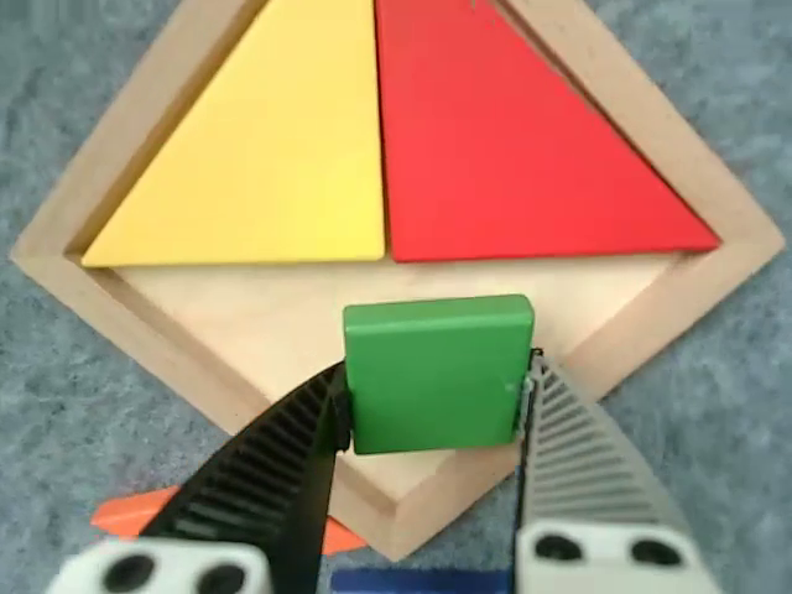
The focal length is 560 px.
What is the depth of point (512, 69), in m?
0.107
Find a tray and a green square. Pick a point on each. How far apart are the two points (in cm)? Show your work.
Tray: at (50, 259), depth ~ 12.6 cm
Green square: at (437, 370), depth ~ 11.4 cm
Difference in the image plane ~ 9.0 cm
Depth difference = 12.6 - 11.4 = 1.2 cm
Total distance = sqrt(difference in the image plane**2 + depth difference**2) = sqrt(9.0**2 + 1.2**2) = 9.1 cm
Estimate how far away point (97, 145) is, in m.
0.118
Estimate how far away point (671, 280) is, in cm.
12.2
